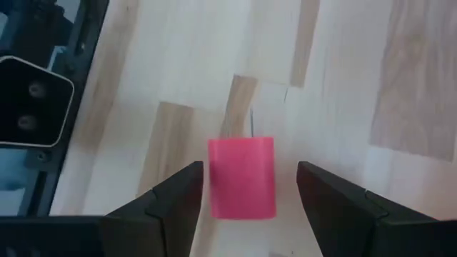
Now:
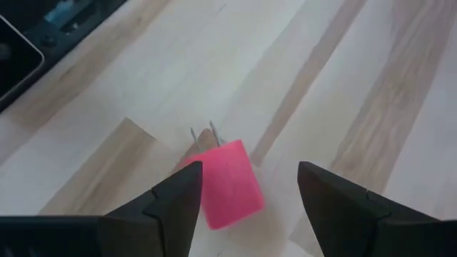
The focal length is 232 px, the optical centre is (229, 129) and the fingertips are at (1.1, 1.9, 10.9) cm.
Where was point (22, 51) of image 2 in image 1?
[54, 85]
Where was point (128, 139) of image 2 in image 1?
[171, 118]
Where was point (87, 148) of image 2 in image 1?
[142, 142]
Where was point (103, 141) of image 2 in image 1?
[152, 130]
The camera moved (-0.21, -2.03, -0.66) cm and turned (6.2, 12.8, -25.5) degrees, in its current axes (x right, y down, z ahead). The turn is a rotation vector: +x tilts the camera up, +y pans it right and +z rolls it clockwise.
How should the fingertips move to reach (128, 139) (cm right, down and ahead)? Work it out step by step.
In image 1: (171, 118)
Lens distortion: small
With the camera's turn undone = (171, 118) rotated by (-6.2, -12.8, 25.5) degrees = (120, 105)
Parallax in y = 105 − 139 = -34 px
Pixels from centre = 105 − 129 = -24 px
Depth = (focal length × move down − pixels from centre × move ahead) / parallax = (232 × (-2.03) − (-24) × (-0.66)) / (-34) = (-470.96 − 15.84) / (-34) = -486.8 / (-34) = 14.3 cm
Right of the camera = (x − centre x) × depth / focal length = (128 − 229) × 14.3 / 232 = -6.2 cm
Down from the camera = (y − centre y) × depth / focal length = (139 − 129) × 14.3 / 232 = 0.6 cm
From the fingertips = (right, down, depth) − fingertips = (-6.2, 0.6, 14.3) − (1.1, 1.9, 10.9) = (-7.3, -1.3, 3.4) cm
Between the fingers? no
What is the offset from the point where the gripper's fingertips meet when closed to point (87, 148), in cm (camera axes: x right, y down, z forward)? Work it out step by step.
In image 1: (142, 142)
Lens distortion: small
With the camera's turn undone = (142, 142) rotated by (-6.2, -12.8, 25.5) degrees = (75, 114)
Parallax in y = 114 − 148 = -34 px
Pixels from centre = 114 − 129 = -15 px
Depth = (focal length × move down − pixels from centre × move ahead) / parallax = (232 × (-2.03) − (-15) × (-0.66)) / (-34) = (-470.96 − 9.9) / (-34) = -480.86 / (-34) = 14.1 cm
Right of the camera ≈ -8.8 cm
Down from the camera ≈ 1.2 cm
From the fingertips = (right, down, depth) − fingertips = (-8.8, 1.2, 14.1) − (1.1, 1.9, 10.9) = (-9.9, -0.7, 3.2) cm
Between the fingers? no
